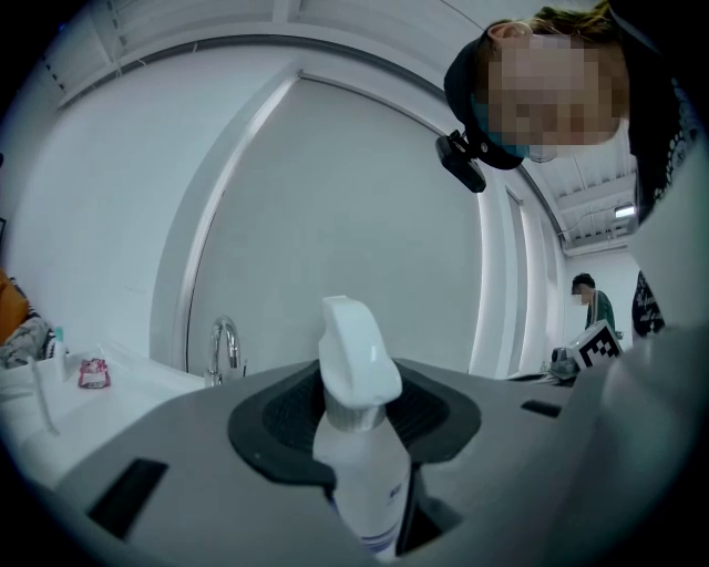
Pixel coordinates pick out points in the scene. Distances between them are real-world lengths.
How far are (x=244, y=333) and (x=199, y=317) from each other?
19.2 centimetres

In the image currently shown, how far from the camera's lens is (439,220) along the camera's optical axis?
90.8 cm

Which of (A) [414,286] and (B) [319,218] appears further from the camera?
(A) [414,286]

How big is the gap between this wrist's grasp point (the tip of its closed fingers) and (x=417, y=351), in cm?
80.5

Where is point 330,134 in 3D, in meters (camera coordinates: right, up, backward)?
(-0.129, 0.805, -0.729)

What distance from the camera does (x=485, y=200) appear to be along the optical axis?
3.461 ft

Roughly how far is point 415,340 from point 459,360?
411 mm

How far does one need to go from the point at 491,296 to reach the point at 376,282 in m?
0.856

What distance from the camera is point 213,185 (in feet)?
1.623

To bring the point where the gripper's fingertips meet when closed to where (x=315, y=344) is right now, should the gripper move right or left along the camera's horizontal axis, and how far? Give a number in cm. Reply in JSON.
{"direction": "left", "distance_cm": 16.5}

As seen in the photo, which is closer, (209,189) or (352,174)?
(209,189)

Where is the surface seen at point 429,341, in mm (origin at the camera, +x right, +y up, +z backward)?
(397, -316, -818)

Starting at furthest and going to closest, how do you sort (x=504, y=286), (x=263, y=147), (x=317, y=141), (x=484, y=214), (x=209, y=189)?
(x=484, y=214)
(x=504, y=286)
(x=317, y=141)
(x=263, y=147)
(x=209, y=189)

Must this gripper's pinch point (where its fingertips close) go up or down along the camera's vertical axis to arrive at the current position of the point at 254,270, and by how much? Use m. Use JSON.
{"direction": "up", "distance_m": 0.098}

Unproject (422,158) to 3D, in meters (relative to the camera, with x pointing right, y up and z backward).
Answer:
(0.456, 0.828, -0.925)

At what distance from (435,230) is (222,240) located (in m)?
1.058

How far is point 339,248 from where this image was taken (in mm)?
699

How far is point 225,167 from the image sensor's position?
0.528m

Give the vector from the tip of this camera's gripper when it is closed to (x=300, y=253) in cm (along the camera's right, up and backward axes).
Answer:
(-22.3, 17.1, -53.6)

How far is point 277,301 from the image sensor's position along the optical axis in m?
0.604

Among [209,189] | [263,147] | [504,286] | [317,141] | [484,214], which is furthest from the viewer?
[484,214]

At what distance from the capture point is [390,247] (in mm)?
779

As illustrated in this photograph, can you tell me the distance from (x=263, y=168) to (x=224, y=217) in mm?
281

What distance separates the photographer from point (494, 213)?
0.985 m

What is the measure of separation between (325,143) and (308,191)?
325mm

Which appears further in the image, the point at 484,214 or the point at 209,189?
the point at 484,214

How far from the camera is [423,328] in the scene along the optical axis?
810mm
